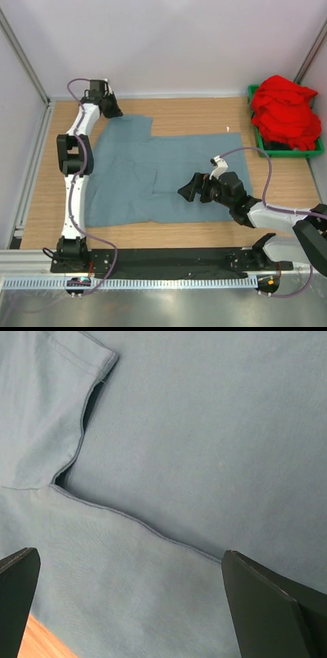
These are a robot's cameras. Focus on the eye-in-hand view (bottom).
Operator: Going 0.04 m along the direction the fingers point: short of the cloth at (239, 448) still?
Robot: yes
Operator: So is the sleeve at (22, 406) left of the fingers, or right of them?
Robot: left
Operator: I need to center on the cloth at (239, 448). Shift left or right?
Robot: right
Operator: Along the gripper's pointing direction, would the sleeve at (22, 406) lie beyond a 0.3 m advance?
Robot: no
